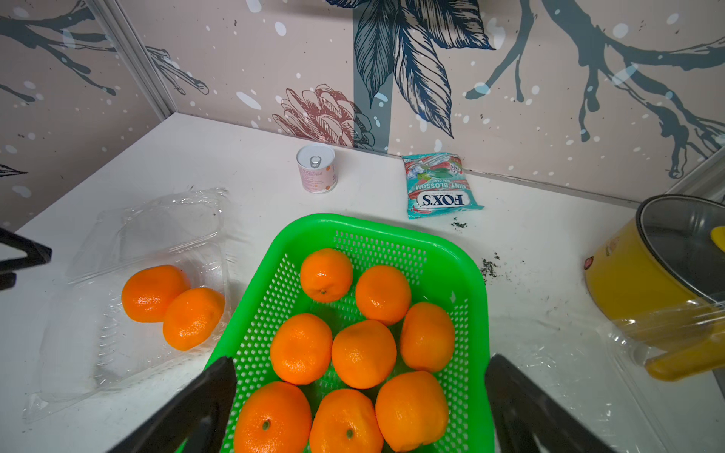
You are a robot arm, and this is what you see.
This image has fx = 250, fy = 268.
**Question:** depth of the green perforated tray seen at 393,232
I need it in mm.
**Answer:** Close to 342 millimeters.

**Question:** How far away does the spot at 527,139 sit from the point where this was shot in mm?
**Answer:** Around 512 millimeters.

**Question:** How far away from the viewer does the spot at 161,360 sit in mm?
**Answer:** Estimated at 337 millimeters.

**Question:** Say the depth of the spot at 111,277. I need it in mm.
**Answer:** It's roughly 409 millimeters from the lens.

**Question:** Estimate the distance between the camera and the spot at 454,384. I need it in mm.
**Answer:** Roughly 274 millimeters from the viewpoint.

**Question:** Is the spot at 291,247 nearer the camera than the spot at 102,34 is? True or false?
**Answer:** true

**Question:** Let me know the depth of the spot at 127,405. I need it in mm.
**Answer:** Close to 309 millimeters.

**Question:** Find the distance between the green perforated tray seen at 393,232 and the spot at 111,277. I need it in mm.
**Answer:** roughly 456 millimeters

